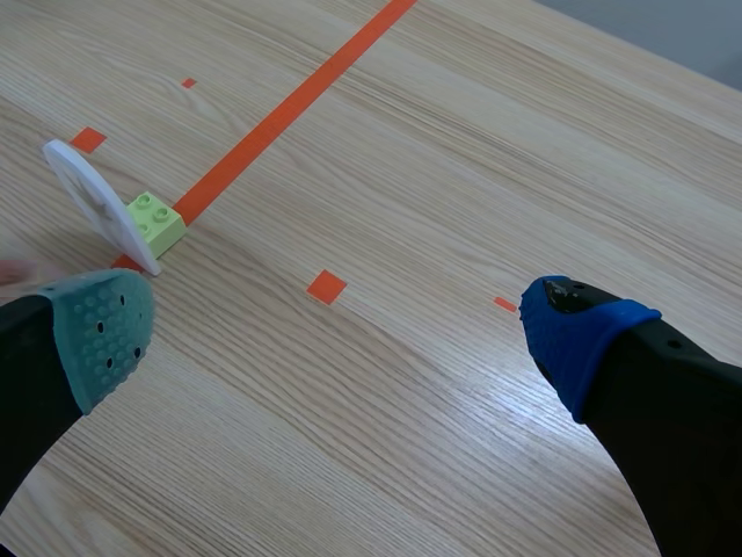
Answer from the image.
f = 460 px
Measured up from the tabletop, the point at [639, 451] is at 7.7 inches.
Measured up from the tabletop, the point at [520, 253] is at 0.0 inches.
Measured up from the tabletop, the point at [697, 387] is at 8.4 inches.
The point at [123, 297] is 7.0 inches above the tabletop.
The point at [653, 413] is 8.0 inches above the tabletop.
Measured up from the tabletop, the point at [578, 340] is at 7.6 inches.
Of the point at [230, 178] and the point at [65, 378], the point at [230, 178] is lower.
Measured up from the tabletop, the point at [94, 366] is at 7.0 inches.
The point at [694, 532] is 7.9 inches above the tabletop.
